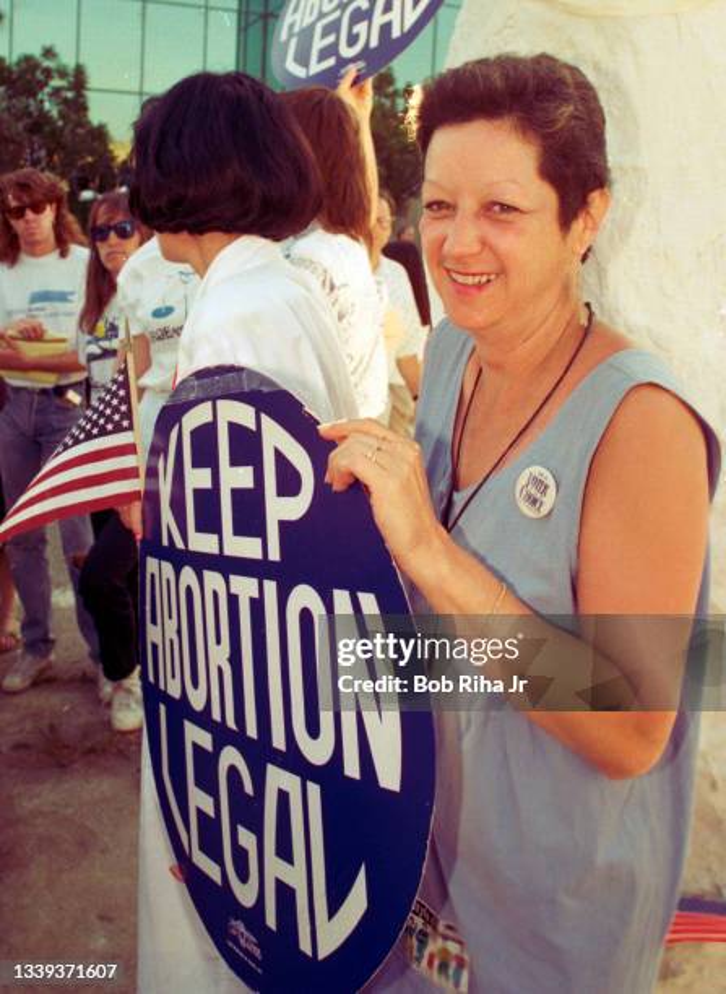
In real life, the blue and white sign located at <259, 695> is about seventy centimetres long.
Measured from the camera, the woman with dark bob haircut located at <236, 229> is two hundred thirteen centimetres away.
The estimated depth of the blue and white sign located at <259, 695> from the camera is one hundred seventy-seven centimetres.
